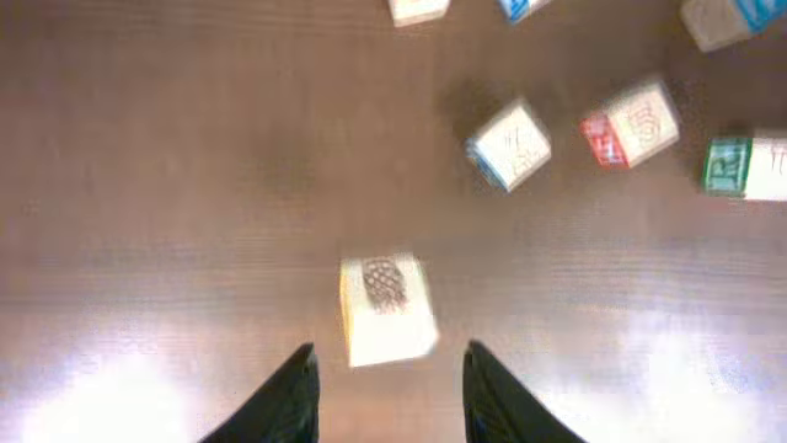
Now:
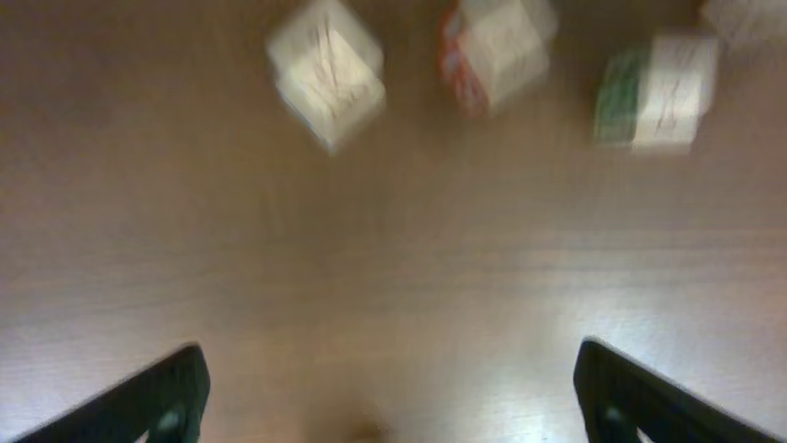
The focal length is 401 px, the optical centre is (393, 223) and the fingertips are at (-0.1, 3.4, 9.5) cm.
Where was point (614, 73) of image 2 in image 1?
[718, 149]
